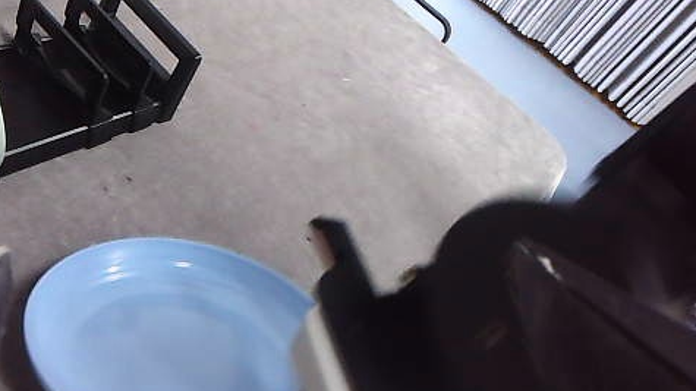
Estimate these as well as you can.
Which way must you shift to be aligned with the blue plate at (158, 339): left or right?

Horizontally, the blue plate at (158, 339) is offset from the gripper to the left.

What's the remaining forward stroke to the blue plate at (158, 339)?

Along the gripper's pointing direction, the blue plate at (158, 339) lies ahead of the fingertips by 25.5 centimeters.

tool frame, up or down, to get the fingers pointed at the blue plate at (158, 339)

In the gripper frame, the vertical direction toward the blue plate at (158, 339) is down.

